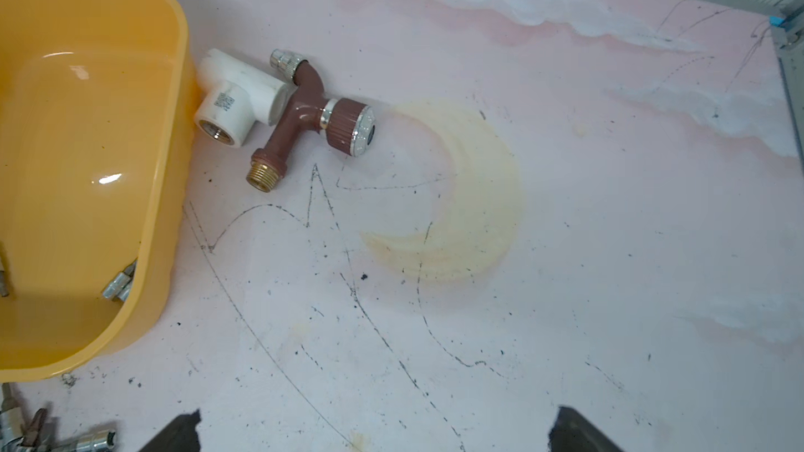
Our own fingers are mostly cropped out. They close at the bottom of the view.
1. How far must the jaws travel forward to reach the level of the shallow yellow plastic storage box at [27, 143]? [metres]
0.209 m
2. How big is the gap between the gripper tips and the white pipe fitting? [metres]
0.243 m
3. Could you work out how far sideways the hand needs to shift to line up with the shallow yellow plastic storage box? [metres]
Left 0.261 m
